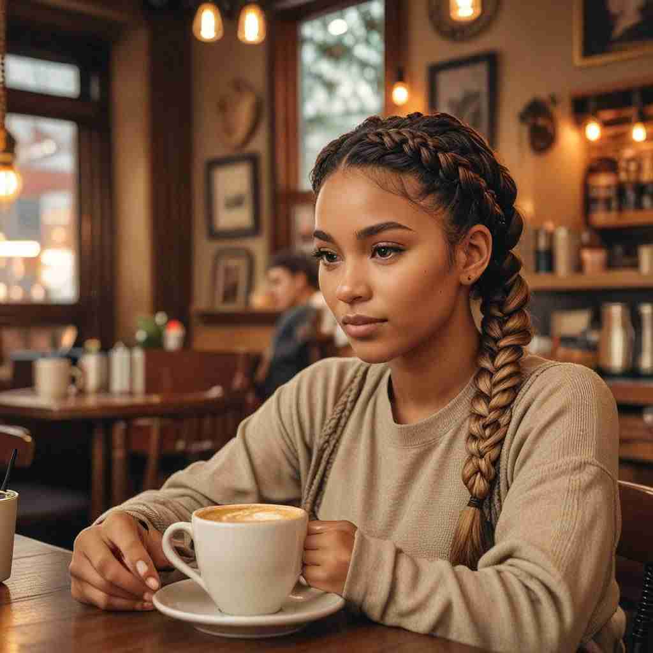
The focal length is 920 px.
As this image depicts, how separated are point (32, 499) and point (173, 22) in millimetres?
4831

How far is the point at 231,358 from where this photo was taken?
4746 millimetres

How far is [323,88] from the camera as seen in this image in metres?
6.42

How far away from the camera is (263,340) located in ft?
21.1

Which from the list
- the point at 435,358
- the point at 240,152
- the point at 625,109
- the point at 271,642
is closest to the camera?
the point at 271,642

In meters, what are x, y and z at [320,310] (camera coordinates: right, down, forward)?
(-0.03, -0.08, 4.68)

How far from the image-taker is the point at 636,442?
11.3 ft

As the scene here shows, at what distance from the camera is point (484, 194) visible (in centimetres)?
120

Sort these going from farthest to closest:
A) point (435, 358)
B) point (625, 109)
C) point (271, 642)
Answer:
point (625, 109) > point (435, 358) > point (271, 642)

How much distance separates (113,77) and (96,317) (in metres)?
1.89

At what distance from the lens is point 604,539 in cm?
96

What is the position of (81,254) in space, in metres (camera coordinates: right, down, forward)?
(-1.91, -0.56, 7.20)

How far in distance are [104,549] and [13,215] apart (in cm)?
619

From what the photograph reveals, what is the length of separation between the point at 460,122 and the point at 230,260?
223 inches

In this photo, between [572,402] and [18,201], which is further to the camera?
[18,201]

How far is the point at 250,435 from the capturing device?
55.3 inches

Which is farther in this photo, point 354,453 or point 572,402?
point 354,453

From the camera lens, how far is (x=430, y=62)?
18.1ft

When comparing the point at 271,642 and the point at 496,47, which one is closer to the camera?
the point at 271,642

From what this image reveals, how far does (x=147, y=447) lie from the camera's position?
168 inches

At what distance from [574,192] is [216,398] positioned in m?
2.36

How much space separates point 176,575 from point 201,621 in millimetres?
244

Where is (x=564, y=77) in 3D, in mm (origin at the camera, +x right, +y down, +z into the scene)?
(1253, -1314, 4875)
